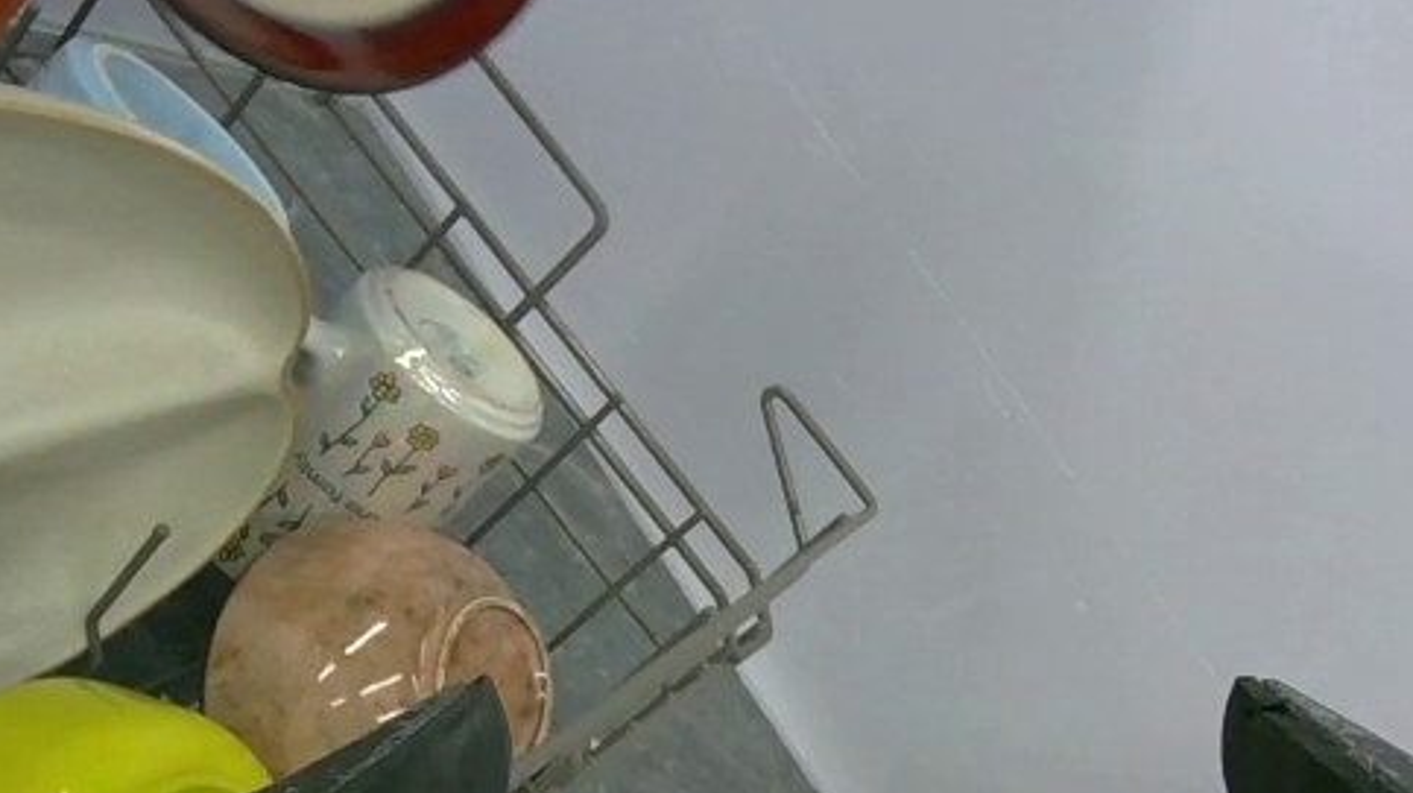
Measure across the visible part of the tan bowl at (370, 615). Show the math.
True size ~ 10.6 cm
Edge pixels: (209, 659), (535, 624)
Size in pixels = sqrt((535 - 209)**2 + (659 - 624)**2) = 328 px
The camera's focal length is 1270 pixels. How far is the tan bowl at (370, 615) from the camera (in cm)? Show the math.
Depth = focal length * true size / size in pixels = 1270 * 10.6 / 328 = 41.0 cm
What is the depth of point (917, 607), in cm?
76.8
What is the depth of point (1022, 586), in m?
0.741
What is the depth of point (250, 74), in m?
0.759
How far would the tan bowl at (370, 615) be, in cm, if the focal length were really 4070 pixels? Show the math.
Depth = focal length * true size / size in pixels = 4070 * 10.6 / 328 = 131.5 cm
